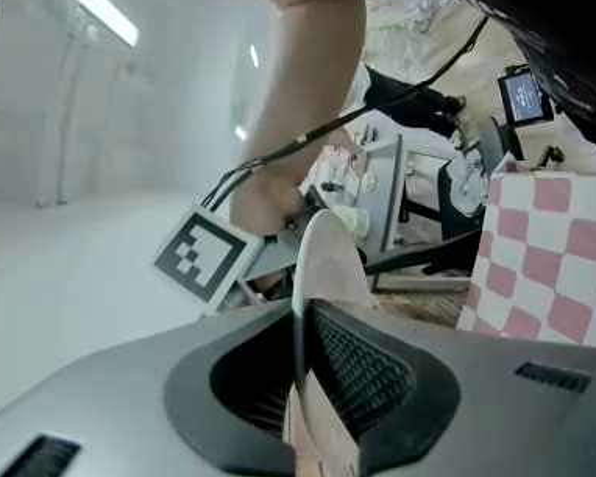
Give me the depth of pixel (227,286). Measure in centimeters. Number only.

16.3

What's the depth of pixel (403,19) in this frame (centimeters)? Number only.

187.4

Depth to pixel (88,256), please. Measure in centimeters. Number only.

74.6

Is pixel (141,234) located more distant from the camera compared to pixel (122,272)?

yep

